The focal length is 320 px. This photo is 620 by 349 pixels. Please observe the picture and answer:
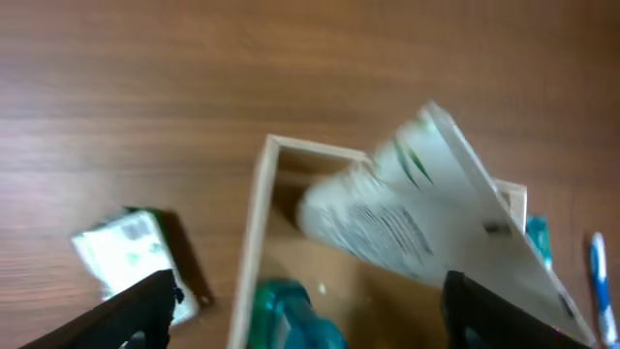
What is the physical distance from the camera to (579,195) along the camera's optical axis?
362mm

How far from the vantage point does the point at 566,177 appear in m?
0.36

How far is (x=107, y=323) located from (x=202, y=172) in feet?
0.70

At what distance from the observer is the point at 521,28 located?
36.6 centimetres

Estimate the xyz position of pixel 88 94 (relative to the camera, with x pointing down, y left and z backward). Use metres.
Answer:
(-0.066, 0.182, -0.256)

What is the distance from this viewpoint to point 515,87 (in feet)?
1.17

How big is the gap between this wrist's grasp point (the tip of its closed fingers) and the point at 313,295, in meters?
0.20

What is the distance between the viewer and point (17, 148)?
0.791 feet

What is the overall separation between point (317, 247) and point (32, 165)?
239mm

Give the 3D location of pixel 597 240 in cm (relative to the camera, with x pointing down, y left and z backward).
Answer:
(7.4, -32.5, -35.2)

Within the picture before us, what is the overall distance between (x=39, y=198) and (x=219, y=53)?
0.19m

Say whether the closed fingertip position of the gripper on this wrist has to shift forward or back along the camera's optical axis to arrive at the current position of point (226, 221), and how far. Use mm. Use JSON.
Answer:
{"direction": "forward", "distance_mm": 176}

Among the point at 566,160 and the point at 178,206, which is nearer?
the point at 178,206

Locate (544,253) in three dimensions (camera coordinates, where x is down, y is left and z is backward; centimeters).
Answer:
(8.3, -24.9, -33.0)

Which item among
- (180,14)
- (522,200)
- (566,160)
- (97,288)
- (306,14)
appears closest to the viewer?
(522,200)

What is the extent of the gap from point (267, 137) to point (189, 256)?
0.12 m

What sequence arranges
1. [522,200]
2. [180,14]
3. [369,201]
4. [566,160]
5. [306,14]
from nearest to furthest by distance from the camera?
[369,201]
[522,200]
[180,14]
[306,14]
[566,160]

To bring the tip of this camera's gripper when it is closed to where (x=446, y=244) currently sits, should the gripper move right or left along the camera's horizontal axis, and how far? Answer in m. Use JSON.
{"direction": "right", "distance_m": 0.050}

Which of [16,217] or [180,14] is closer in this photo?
[16,217]

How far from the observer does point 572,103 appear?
37.3cm

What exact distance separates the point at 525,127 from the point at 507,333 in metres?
0.36

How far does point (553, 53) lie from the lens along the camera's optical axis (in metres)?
0.37

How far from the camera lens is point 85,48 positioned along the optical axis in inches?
10.20

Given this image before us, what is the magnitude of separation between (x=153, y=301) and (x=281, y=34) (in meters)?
0.27

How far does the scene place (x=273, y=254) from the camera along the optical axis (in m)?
0.28

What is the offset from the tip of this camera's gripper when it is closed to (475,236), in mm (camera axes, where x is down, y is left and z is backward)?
(-14, -55, -7)

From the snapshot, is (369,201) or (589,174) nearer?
(369,201)
